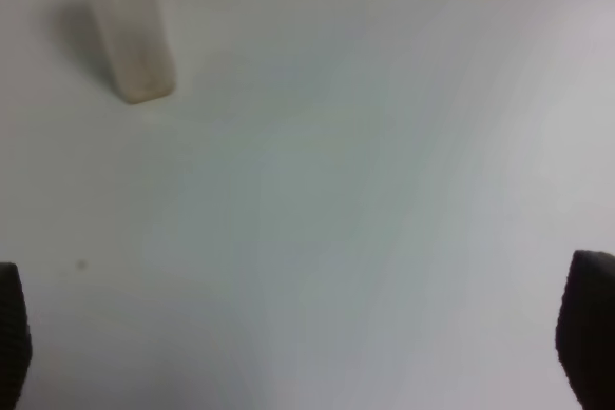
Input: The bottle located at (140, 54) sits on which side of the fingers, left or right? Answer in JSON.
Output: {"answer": "left"}
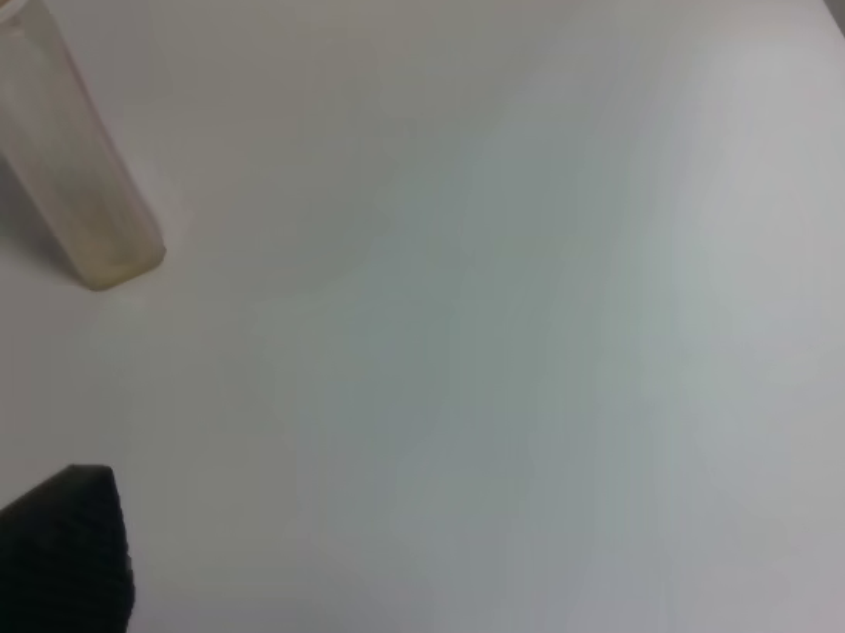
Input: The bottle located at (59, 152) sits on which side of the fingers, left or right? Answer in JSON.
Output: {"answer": "left"}
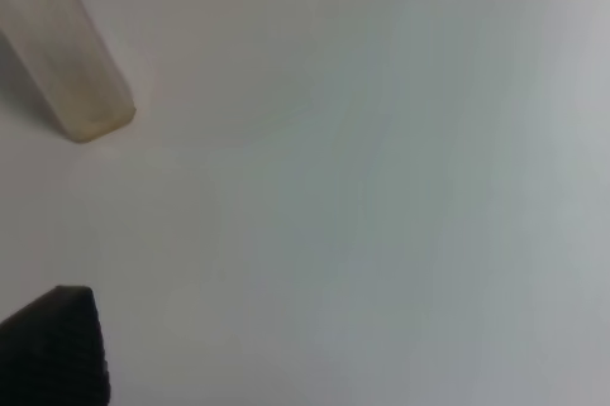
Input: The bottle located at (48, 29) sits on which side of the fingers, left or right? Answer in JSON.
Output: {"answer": "left"}
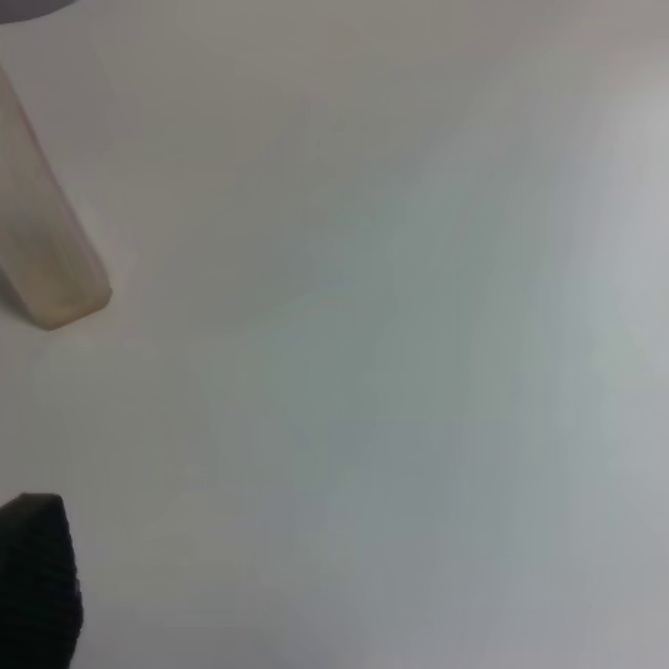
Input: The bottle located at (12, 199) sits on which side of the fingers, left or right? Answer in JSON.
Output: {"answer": "left"}
